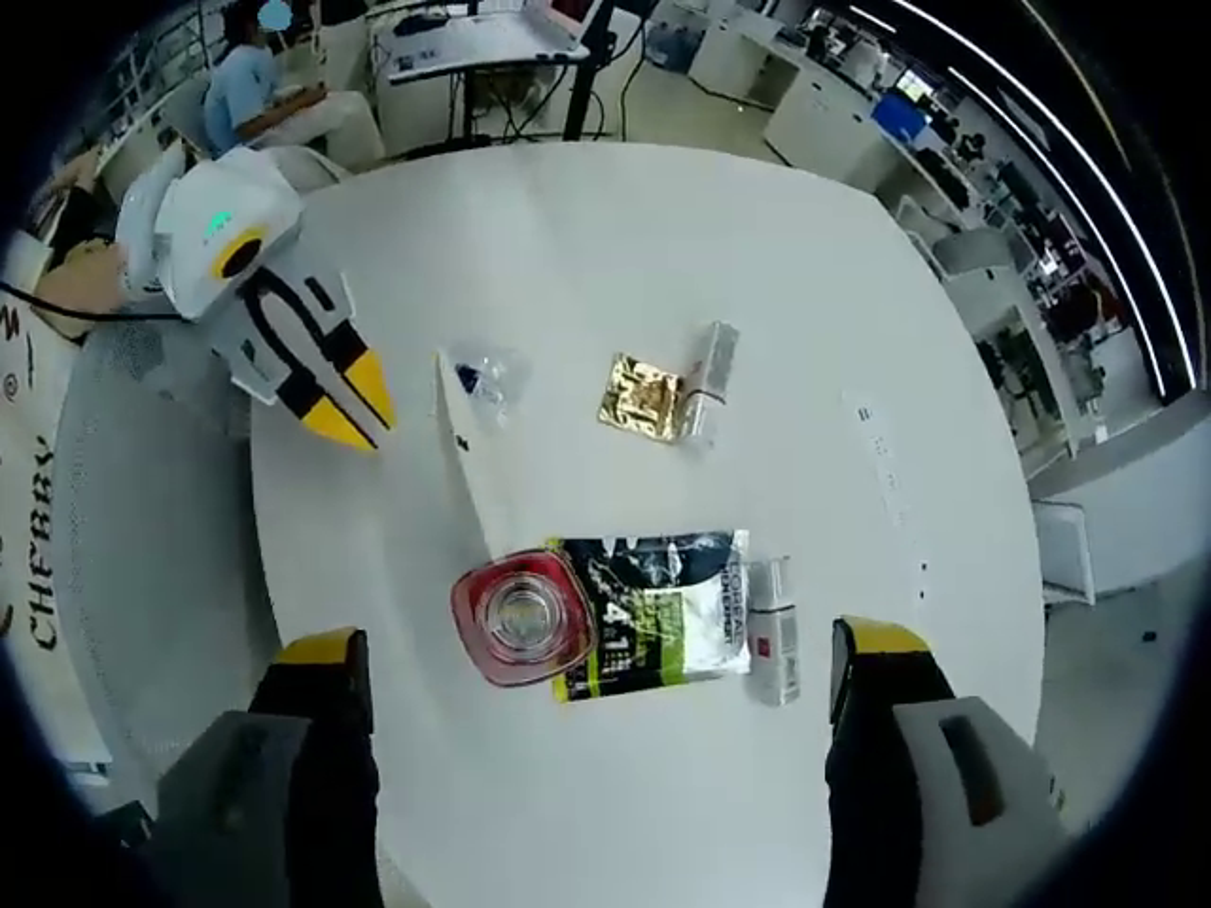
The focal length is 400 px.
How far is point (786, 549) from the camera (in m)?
0.312
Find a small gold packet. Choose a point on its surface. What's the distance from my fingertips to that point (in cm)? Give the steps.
Where the fingertips would meet: pixel (632, 618), depth ≈ 12.8 cm
Small gold packet: pixel (640, 392), depth ≈ 32.6 cm
Forward = object depth − fingertip depth = 32.6 − 12.8 = 19.8 cm
Right of the fingertips ≈ 2.2 cm
Down from the fingertips ≈ -10.7 cm
Straight-line distance = √(forward² + right² + down²) = √(19.8² + 2.2² + (-10.7)²) = 22.6 cm
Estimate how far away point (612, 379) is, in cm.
32.5
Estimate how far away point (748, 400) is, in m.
0.350
